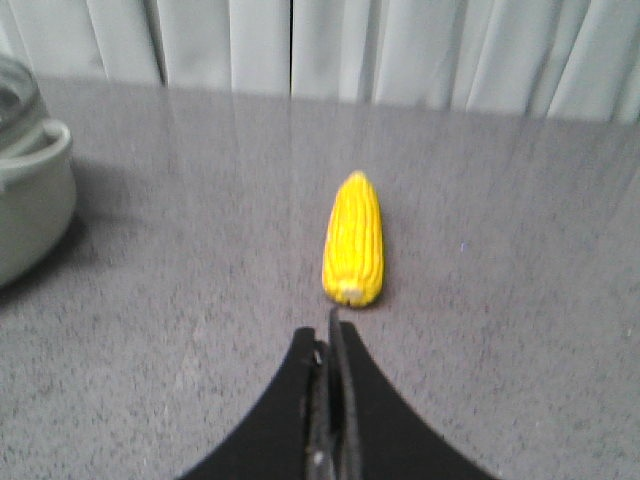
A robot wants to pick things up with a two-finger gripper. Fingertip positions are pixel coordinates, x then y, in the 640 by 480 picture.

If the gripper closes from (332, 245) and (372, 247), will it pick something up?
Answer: No

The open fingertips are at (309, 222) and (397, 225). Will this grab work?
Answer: Yes

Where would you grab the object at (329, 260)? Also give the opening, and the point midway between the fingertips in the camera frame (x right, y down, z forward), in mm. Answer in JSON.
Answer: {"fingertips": [[316, 236], [390, 240]], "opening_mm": 70, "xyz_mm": [35, 10, 467]}

